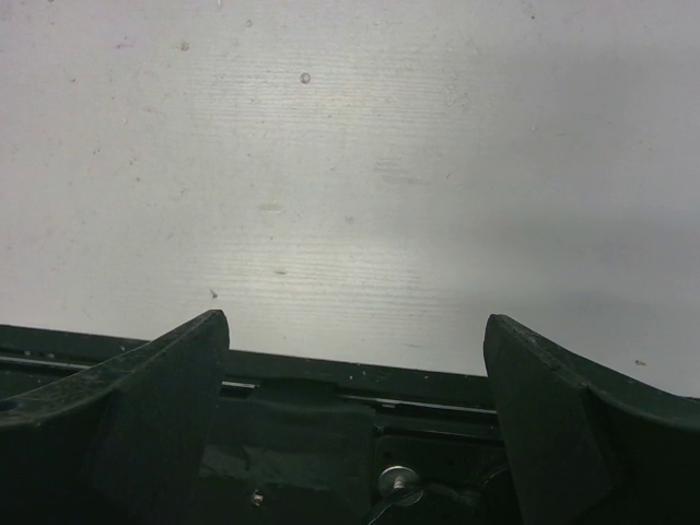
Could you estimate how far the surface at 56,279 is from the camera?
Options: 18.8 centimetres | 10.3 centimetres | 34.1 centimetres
34.1 centimetres
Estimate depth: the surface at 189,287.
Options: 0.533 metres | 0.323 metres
0.323 metres
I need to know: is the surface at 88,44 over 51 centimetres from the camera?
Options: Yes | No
No
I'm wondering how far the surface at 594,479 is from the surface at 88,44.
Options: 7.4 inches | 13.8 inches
13.8 inches
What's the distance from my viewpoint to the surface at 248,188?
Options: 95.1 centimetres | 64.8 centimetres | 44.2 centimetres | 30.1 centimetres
30.1 centimetres
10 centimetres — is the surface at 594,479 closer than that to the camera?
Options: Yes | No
Yes
